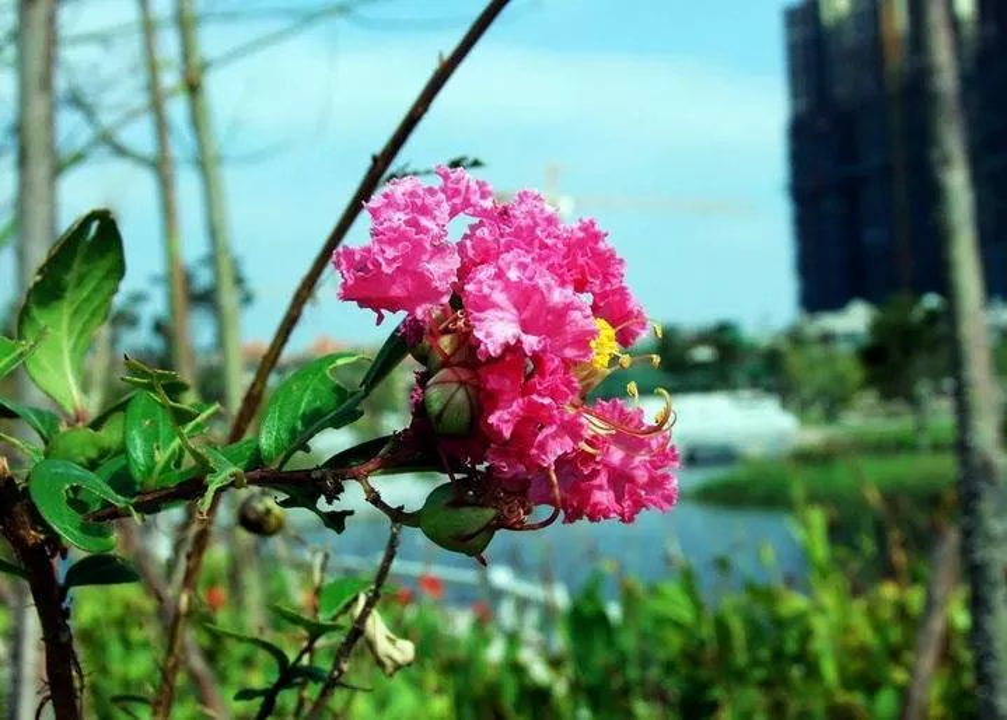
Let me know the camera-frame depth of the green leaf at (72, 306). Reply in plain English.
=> It's about 460 mm away.
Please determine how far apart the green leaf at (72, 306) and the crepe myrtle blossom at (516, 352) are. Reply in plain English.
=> I get 129 mm.
